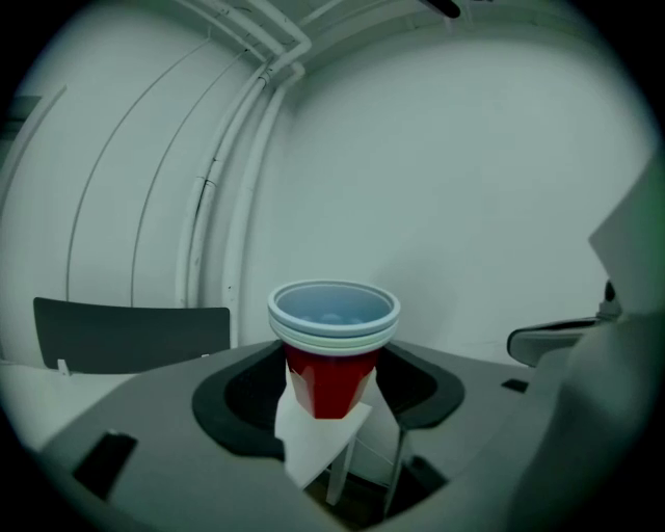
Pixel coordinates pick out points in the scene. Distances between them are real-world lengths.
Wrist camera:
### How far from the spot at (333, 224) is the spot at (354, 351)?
66.1 centimeters

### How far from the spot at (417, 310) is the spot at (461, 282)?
16.3 centimeters

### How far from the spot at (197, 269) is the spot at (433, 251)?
88.9 centimeters

